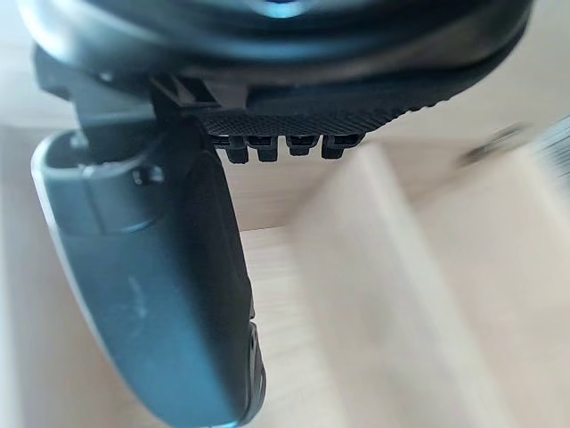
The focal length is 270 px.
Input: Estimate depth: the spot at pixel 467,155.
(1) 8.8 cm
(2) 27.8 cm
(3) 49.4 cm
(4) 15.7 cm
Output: 3
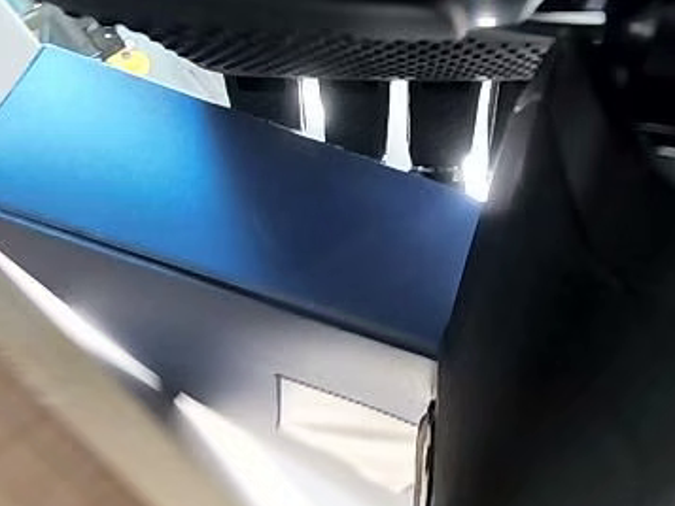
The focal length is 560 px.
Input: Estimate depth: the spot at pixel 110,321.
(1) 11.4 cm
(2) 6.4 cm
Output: 1
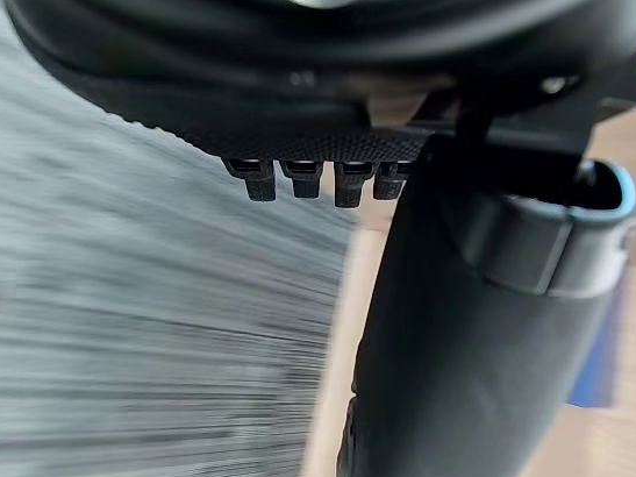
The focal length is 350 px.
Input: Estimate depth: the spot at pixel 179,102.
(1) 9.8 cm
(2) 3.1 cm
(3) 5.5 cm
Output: 3
